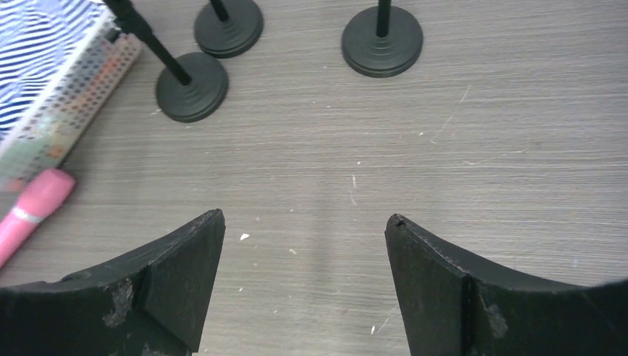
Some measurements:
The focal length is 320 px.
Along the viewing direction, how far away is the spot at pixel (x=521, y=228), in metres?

0.354 m

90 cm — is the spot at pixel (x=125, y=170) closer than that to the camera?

Yes

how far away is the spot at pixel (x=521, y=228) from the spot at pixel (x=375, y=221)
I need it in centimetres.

16.1 cm

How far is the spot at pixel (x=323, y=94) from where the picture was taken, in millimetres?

441 mm

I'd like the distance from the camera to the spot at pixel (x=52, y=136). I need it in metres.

0.426 m

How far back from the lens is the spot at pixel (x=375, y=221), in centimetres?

38.1 cm

